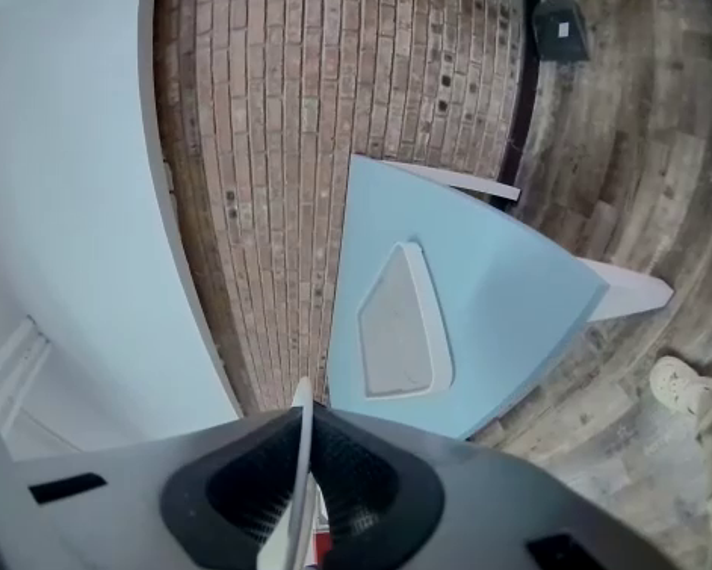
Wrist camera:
**Compute the depth of point [340, 300] in camera coordinates. No need to be exact. Answer in a sentence.**
The distance between the lens and point [340, 300] is 1.02 m.

**What's the z-distance of point [351, 89] from the camera? No need to be exact. Answer in a sentence.**
The camera sees point [351, 89] at a depth of 0.67 m.

**What's the z-distance of point [203, 97] from the camera? No need to be exact. Answer in a sentence.**
Point [203, 97] sits 0.55 m from the camera.

**How much distance separates the camera from point [410, 365]? No need to be exact. Answer in a sentence.**
The camera sees point [410, 365] at a depth of 0.33 m.

**Which is farther from the spot the photo was taken from, point [177, 150] or point [215, 377]? Answer in a sentence.**
When point [177, 150] and point [215, 377] are compared by camera distance, the farther is point [215, 377].

